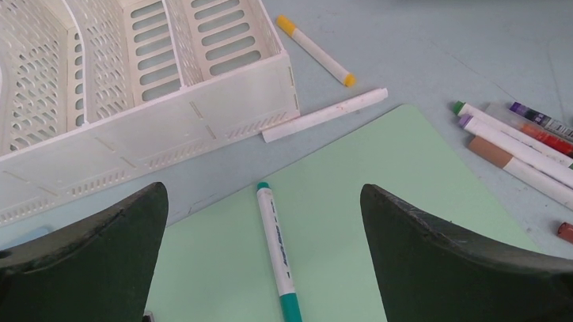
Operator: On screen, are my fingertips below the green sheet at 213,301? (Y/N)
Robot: N
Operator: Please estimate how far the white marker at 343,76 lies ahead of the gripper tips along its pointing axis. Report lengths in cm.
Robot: 18.6 centimeters
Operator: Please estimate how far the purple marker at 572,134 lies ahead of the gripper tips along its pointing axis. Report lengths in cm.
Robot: 9.7 centimeters
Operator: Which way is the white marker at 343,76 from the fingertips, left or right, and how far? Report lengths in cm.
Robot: Right by 7.9 centimeters
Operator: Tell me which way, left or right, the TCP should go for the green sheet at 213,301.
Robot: Left
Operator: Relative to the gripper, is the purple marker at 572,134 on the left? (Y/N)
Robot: N
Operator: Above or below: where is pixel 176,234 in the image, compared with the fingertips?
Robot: Below
